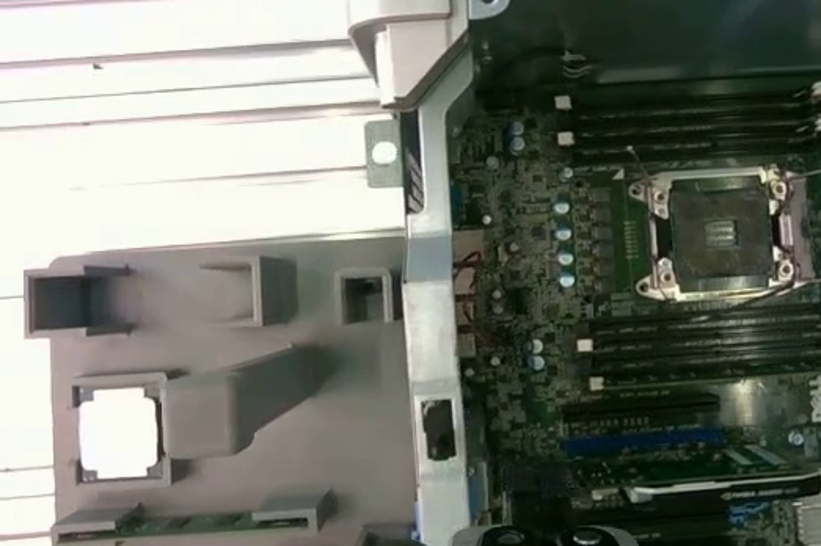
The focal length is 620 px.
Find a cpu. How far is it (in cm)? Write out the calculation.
Pixel: (118, 435)
Edge pixels: (119, 389), (119, 479)
Size in pixels = 479 − 389 = 90 px
Real size ≈ 5.0 cm
Distance from the camera = focal length × real size / size in pixels = 620 × 5.0 / 90 = 34.4 cm
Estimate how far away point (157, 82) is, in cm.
37.5
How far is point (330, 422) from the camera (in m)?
0.363
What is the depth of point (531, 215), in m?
0.360
